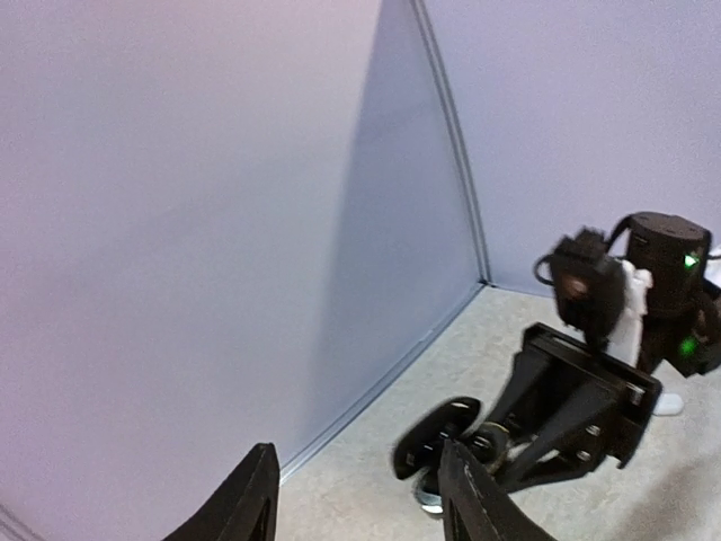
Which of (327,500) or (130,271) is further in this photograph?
(327,500)

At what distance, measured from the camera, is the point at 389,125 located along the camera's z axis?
75.9 cm

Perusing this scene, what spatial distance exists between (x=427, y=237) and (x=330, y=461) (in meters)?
0.534

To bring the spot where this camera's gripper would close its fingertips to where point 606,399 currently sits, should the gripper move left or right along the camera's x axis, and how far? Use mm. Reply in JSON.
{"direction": "right", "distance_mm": 128}

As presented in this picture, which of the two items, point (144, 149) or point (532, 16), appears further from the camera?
point (532, 16)

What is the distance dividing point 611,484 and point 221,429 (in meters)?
0.640

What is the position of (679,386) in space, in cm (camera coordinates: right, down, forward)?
(58.8, 21.9, 50.3)

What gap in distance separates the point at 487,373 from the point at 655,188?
52.2 cm

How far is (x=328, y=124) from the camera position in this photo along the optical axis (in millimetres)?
660

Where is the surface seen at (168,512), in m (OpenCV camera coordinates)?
(-0.335, 0.437, 0.527)

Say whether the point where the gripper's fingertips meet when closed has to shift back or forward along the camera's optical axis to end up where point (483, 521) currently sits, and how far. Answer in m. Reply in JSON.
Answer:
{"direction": "back", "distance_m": 0.033}

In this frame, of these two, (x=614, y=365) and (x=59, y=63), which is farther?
(x=59, y=63)

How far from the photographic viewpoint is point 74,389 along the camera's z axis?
0.425 meters

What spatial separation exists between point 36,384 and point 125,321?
169mm

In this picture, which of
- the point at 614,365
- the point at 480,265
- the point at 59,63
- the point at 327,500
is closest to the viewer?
the point at 614,365

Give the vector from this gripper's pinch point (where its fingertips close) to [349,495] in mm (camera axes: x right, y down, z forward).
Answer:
(-13, 342, 488)

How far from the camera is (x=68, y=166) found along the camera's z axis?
0.393 m

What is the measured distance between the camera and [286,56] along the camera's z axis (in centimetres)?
58.2

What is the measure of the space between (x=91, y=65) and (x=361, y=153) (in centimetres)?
49.9

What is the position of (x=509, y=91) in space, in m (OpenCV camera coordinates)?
(0.338, -0.384, 0.745)

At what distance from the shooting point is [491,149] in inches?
33.94

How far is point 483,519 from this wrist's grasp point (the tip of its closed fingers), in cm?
4.1

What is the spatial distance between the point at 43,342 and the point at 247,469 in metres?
0.513

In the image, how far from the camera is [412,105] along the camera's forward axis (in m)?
0.800

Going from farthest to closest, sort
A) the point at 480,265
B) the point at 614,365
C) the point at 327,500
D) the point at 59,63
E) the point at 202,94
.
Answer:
the point at 480,265 → the point at 327,500 → the point at 202,94 → the point at 59,63 → the point at 614,365

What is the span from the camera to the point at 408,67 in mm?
776

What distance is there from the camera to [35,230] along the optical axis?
37.4cm
